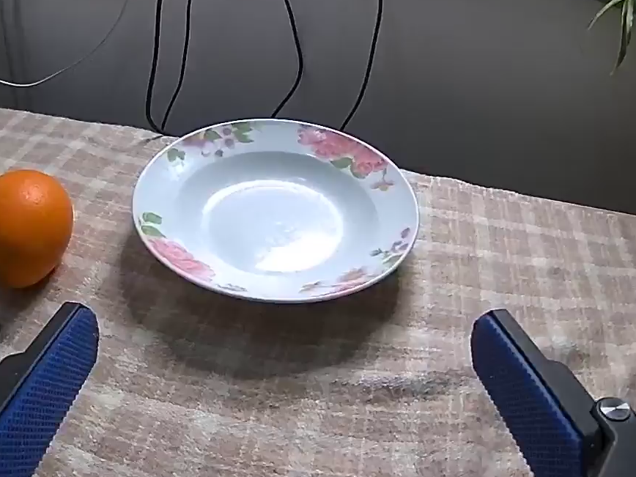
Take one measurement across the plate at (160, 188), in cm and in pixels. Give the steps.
Physical span ≈ 17.6 cm
Edge pixels: (132, 200), (419, 221)
Span in pixels = sqrt((419 - 132)^2 + (221 - 200)^2) = 288 px
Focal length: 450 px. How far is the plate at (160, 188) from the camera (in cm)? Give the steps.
Depth = focal length * physical span / span in pixels = 450 * 17.6 / 288 = 27.5 cm
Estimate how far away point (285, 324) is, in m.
0.238
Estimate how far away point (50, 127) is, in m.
0.385
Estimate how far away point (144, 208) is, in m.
0.263
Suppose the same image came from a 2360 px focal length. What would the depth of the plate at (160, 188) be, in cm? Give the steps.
Depth = focal length * physical span / span in pixels = 2360 * 17.6 / 288 = 144.2 cm
